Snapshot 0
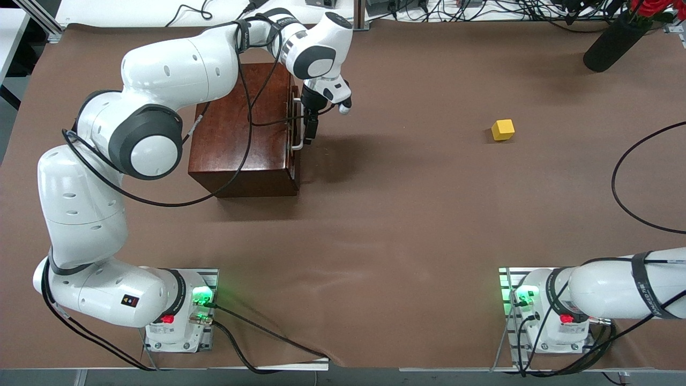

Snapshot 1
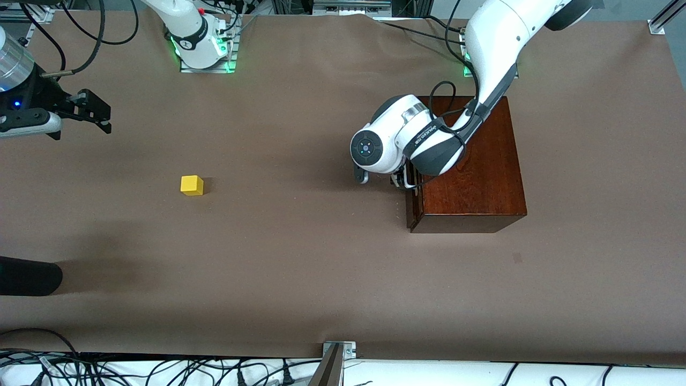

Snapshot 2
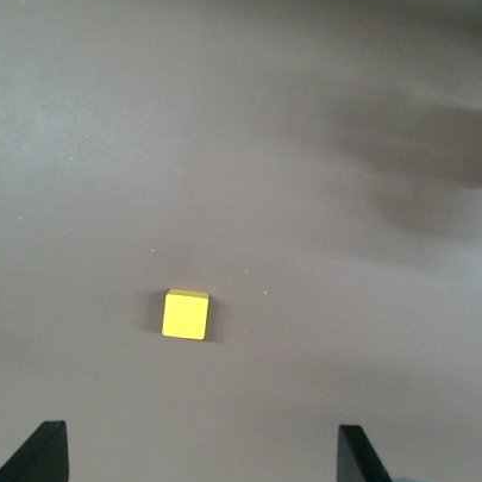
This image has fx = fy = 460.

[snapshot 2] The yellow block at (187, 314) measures 50 mm across.
